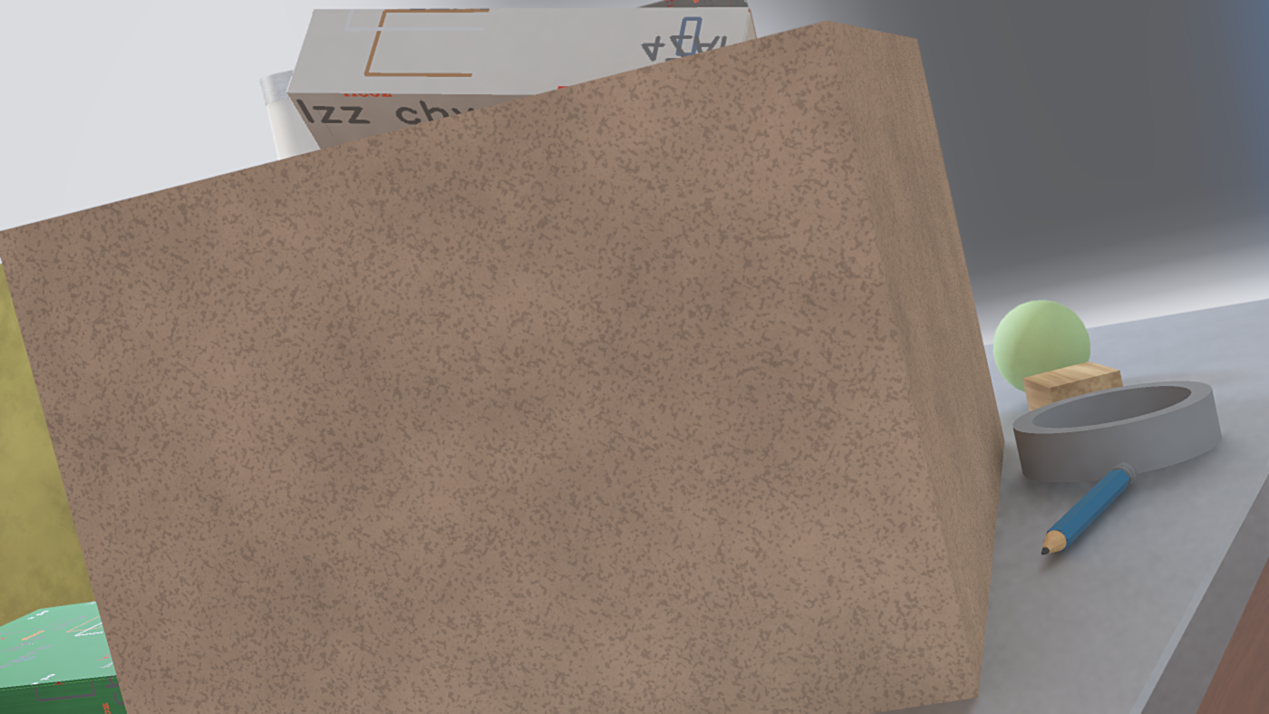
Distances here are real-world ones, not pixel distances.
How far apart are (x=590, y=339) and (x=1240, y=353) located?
593 millimetres

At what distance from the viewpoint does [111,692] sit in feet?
2.45

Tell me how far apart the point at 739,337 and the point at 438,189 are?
11.0 cm

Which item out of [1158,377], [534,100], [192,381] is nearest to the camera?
[534,100]

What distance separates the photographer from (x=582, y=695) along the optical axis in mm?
596

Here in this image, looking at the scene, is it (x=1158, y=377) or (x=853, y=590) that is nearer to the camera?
(x=853, y=590)

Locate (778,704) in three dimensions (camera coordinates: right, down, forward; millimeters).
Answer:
(47, 115, 581)

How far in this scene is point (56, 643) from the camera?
2.768ft

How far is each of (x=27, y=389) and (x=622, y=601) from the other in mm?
905

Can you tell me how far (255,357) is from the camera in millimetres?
603

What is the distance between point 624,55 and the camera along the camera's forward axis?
0.63 meters

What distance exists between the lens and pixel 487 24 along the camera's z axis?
653 mm

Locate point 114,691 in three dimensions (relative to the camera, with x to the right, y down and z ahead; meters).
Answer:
(-0.220, 0.142, 0.745)

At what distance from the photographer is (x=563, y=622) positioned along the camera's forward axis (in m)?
0.59

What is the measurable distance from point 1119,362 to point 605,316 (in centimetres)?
61.6

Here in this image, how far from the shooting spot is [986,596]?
2.177 ft

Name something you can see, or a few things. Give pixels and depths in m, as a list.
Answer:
- ball [1039, 341]: 1.024 m

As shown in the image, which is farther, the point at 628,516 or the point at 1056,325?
the point at 1056,325
